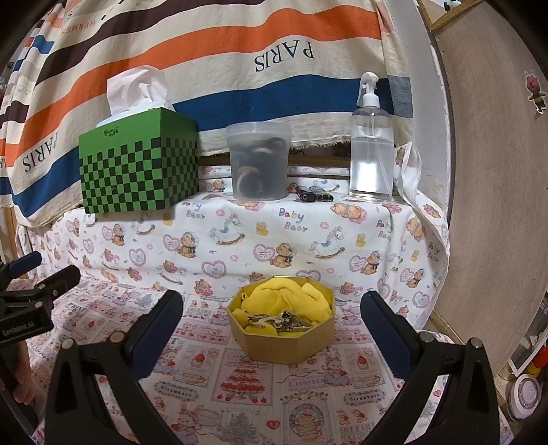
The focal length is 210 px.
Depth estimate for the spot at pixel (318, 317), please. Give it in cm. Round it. 22 centimeters
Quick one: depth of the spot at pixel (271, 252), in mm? 277 millimeters
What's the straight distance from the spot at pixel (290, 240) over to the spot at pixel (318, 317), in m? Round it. 0.10 meters
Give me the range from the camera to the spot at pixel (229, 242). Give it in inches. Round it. 11 inches
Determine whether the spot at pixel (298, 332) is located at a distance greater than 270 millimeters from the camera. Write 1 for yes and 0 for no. 0
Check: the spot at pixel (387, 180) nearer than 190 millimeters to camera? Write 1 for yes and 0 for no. 0
